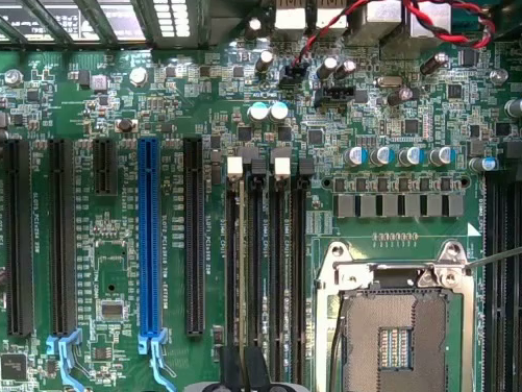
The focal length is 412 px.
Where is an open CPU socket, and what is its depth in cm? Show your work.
Pixel: (395, 342)
Edge pixels: (316, 333), (472, 333)
Span in pixels = 472 − 316 = 156 px
Physical span ≈ 7.6 cm
Distance from the camera = focal length × physical span / span in pixels = 412 × 7.6 / 156 = 20.1 cm
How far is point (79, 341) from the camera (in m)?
0.193
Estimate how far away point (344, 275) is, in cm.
19.4
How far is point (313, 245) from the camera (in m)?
0.195
